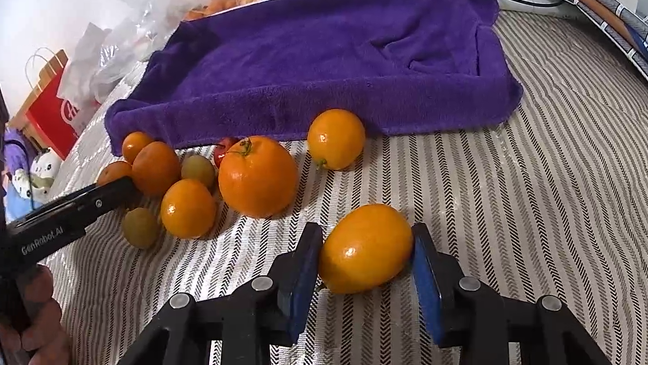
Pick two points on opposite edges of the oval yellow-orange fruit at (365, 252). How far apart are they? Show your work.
Real span: about 3.1 cm
Endpoints: (346, 214), (381, 285)
Span in pixels = sqrt((381 - 346)^2 + (285 - 214)^2) = 79 px
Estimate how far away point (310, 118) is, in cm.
16.4
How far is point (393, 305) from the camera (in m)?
0.106
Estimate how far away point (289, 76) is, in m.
0.222
